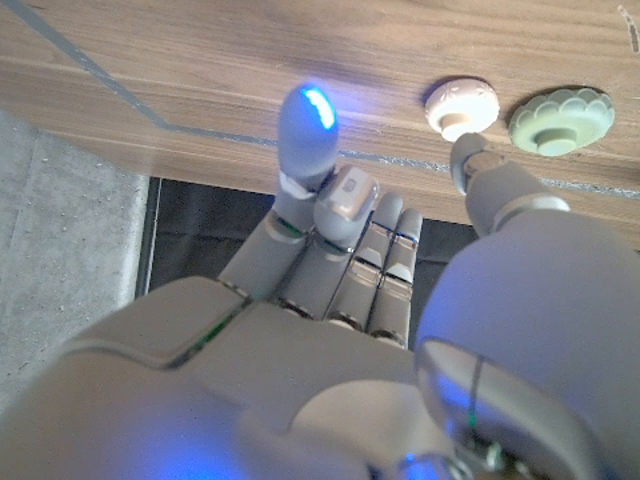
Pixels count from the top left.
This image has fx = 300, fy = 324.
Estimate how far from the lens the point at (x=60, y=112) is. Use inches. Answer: About 15.2 in.
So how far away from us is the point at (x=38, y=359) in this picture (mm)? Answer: Somewhere near 511 mm.
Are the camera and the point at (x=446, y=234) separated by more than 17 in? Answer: yep
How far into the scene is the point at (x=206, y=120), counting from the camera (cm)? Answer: 33.0 cm, roughly.
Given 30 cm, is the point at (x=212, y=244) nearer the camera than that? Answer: nope
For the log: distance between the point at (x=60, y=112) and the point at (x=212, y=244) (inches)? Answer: About 12.4 in apart.
